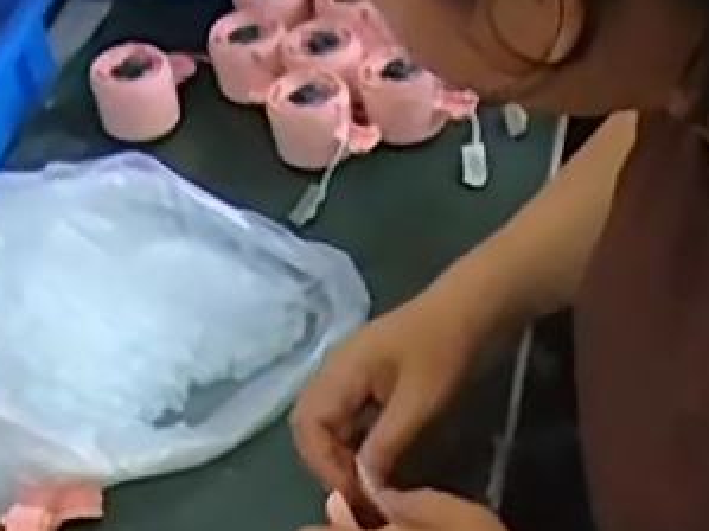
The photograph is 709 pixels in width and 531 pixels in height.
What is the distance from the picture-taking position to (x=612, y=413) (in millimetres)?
588

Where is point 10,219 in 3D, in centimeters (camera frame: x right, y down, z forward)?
(-20.5, -2.7, 84.8)

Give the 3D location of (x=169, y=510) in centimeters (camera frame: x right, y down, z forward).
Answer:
(-10.8, 14.4, 81.4)

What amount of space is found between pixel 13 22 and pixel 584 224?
572 millimetres

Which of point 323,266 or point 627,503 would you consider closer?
point 627,503

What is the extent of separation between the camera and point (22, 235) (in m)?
0.86

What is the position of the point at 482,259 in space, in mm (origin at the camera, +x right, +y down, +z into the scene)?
(70, -3, 746)

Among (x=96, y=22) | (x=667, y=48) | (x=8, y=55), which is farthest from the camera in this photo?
(x=96, y=22)

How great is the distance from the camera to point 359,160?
3.263ft

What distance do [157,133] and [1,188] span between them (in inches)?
10.01

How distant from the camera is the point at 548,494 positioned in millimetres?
984

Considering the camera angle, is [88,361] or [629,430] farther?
[88,361]

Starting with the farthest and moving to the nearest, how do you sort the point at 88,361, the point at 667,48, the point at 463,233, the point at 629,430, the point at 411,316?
1. the point at 463,233
2. the point at 88,361
3. the point at 411,316
4. the point at 629,430
5. the point at 667,48

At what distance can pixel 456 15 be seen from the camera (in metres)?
0.44

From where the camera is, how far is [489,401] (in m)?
0.86

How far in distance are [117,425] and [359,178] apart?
0.885ft

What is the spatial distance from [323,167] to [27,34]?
0.27 metres

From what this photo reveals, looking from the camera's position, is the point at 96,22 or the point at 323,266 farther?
the point at 96,22

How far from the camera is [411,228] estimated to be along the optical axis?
99.4 centimetres

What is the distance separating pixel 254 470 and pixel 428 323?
0.517 ft

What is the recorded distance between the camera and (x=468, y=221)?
978mm

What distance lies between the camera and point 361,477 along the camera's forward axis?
0.70 metres

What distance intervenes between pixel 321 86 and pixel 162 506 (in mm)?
344
